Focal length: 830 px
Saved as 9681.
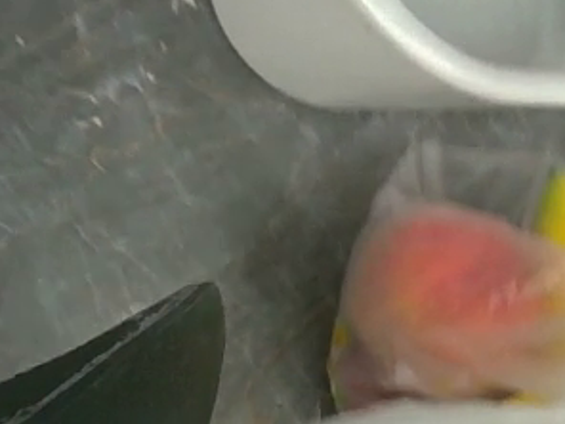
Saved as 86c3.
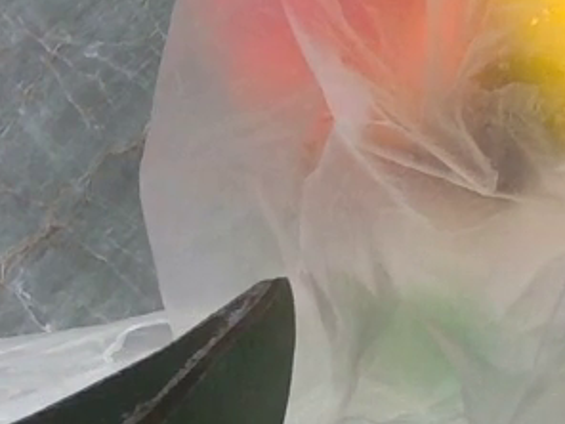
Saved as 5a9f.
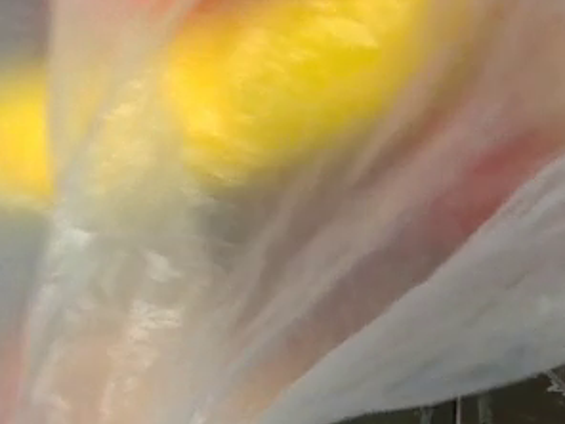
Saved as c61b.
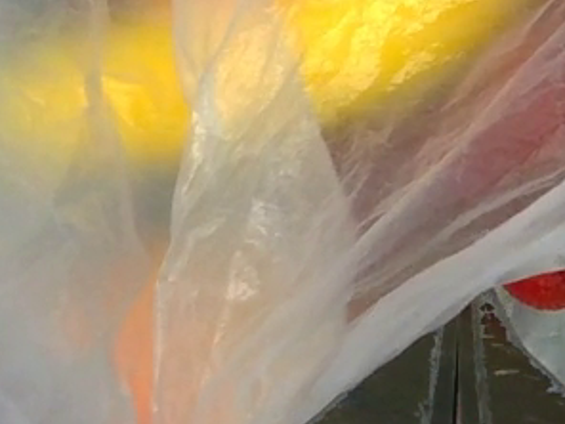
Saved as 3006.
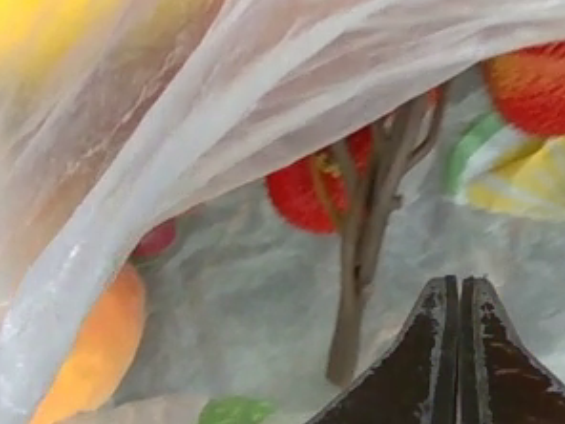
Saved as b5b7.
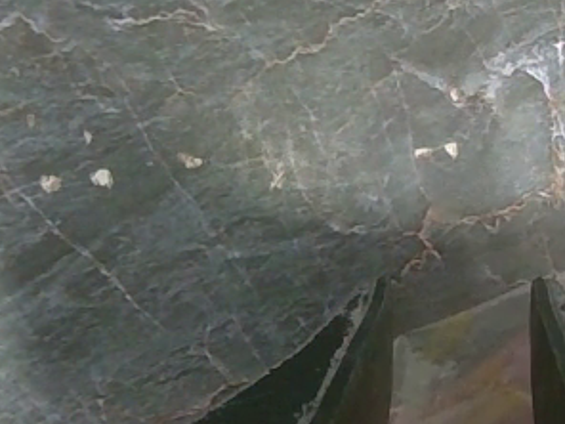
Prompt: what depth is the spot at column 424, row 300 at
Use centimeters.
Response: Around 15.6 cm.

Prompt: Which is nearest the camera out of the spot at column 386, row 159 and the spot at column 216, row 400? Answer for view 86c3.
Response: The spot at column 216, row 400 is the nearer one.

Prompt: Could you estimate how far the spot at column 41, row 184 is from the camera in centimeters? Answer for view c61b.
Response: Its depth is about 25.1 cm.

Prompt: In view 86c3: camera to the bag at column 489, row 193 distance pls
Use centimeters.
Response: Roughly 14.2 cm from the viewpoint.

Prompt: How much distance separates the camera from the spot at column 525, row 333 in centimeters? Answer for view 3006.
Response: Looks like 26.2 cm.

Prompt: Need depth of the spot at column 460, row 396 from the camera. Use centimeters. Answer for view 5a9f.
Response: About 9.5 cm.

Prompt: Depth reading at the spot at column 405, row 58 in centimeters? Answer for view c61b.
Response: Roughly 19.1 cm from the viewpoint.

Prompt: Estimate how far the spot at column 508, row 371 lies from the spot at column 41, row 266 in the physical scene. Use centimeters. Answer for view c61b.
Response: ~18.1 cm

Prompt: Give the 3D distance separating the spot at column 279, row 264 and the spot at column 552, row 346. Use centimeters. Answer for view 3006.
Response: I'd say 9.3 cm.

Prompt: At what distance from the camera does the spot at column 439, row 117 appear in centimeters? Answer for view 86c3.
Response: 14.9 cm, roughly.

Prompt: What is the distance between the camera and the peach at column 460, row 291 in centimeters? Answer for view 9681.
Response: That's 30.8 cm.

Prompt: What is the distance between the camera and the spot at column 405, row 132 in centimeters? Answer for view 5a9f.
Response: The spot at column 405, row 132 sits about 17.9 cm away.

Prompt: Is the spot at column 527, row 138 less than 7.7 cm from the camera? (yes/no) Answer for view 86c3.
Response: No

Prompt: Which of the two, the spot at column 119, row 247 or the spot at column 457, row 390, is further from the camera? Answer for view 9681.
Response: Looks like the spot at column 119, row 247.

